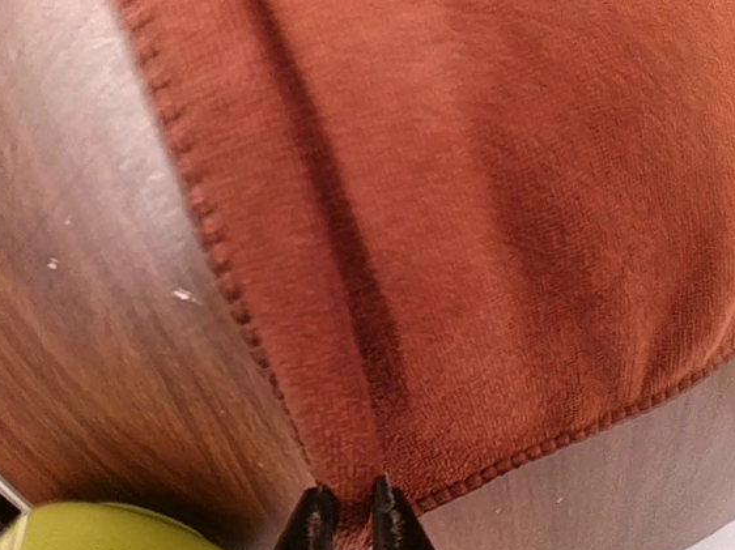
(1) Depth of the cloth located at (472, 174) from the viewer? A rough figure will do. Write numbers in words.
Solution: eighty millimetres
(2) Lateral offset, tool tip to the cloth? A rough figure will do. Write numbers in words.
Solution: right twenty-two millimetres
